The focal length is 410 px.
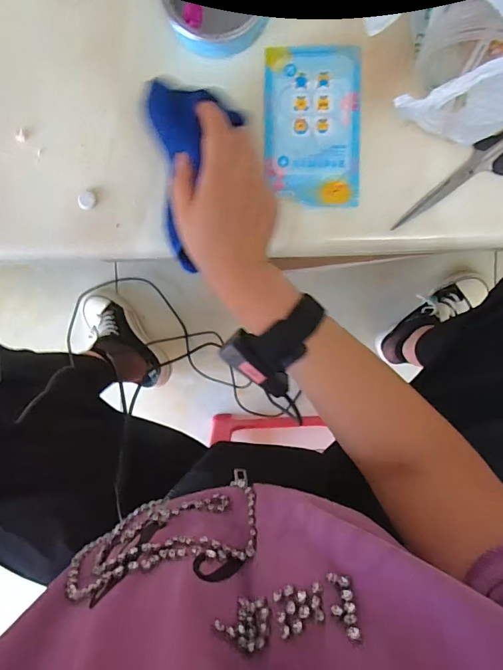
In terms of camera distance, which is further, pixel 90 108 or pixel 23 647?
pixel 90 108

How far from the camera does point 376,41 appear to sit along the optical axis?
0.370 m

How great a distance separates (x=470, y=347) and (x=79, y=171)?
0.481 m

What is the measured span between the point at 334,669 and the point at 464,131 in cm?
39.4

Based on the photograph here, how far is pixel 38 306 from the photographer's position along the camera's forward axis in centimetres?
92.5

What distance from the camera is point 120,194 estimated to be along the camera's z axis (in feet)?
1.305

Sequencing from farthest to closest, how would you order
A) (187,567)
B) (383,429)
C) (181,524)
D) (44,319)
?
(44,319)
(383,429)
(181,524)
(187,567)

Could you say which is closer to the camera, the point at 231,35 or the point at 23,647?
the point at 23,647

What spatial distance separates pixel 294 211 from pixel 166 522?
29.0cm

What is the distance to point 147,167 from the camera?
392 mm

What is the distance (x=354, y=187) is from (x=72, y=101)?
285 millimetres

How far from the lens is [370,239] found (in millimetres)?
394

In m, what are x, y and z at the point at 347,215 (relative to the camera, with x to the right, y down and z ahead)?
(0.092, -0.115, 0.389)

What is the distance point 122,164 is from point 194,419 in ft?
1.963

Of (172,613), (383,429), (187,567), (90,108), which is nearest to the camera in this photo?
(172,613)

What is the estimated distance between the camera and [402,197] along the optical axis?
385mm

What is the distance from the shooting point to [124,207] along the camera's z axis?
399mm

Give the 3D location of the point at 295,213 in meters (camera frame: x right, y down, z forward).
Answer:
(0.043, -0.117, 0.390)

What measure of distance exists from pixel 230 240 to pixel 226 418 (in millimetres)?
591

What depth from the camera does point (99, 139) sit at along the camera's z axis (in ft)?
1.289

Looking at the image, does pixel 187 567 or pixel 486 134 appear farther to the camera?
pixel 486 134

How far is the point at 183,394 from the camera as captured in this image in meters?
0.868

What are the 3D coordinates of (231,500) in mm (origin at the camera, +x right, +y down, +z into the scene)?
(-15, 125, 306)
